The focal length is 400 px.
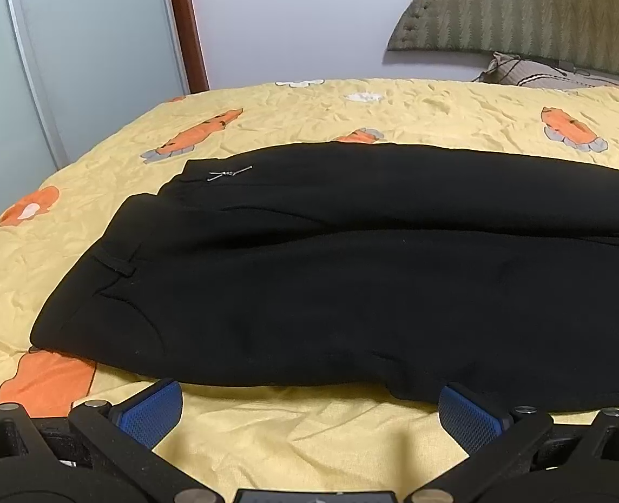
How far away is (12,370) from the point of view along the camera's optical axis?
0.24 metres

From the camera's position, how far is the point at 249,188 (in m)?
0.39

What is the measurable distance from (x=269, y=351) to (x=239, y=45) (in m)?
1.59

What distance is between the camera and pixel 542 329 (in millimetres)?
205

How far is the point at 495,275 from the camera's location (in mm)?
249

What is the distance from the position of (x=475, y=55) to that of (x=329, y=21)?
1.876 ft

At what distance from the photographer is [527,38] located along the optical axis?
121.6cm

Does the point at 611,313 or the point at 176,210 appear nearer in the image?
the point at 611,313

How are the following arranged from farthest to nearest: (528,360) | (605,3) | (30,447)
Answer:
(605,3) → (528,360) → (30,447)

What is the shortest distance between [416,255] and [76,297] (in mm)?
261

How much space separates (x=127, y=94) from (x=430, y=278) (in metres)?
1.27

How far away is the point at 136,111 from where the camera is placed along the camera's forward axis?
1235 millimetres

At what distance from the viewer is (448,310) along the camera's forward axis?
23.0 cm

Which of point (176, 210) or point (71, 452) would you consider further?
point (176, 210)

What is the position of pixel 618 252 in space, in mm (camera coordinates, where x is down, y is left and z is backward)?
(-5, -230, -239)

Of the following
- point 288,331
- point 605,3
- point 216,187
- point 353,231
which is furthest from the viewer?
point 605,3

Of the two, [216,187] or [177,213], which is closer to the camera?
[177,213]

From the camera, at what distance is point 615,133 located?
51.4 centimetres

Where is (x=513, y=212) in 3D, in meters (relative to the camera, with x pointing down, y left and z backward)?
(-0.034, -0.160, -0.292)

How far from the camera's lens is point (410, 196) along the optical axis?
0.33 metres

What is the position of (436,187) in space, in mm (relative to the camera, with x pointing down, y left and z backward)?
(-56, -108, -335)

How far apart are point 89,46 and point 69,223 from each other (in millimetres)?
867

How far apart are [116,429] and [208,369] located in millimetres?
143
